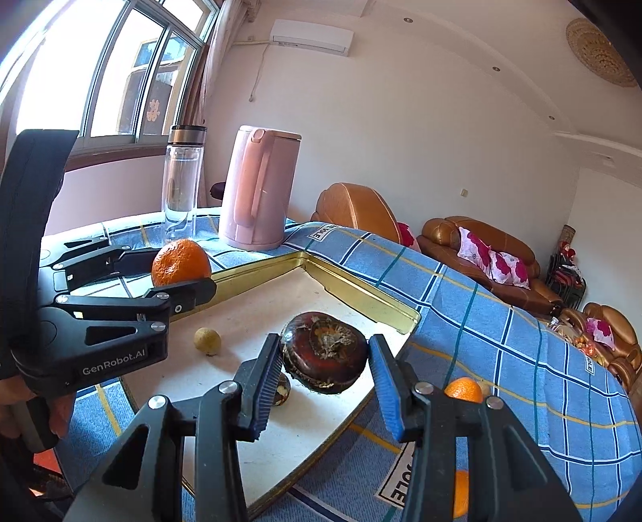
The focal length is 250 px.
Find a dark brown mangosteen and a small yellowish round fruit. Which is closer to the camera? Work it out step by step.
Dark brown mangosteen: pixel (324, 357), depth ≈ 9.9 cm
Small yellowish round fruit: pixel (207, 340), depth ≈ 19.6 cm
Compare the depths: 9.9 < 19.6
Closer to the camera: dark brown mangosteen
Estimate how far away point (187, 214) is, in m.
0.349
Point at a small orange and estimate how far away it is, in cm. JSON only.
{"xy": [464, 390], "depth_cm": 19.0}
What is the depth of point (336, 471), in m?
0.140
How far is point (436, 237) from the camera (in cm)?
233.3
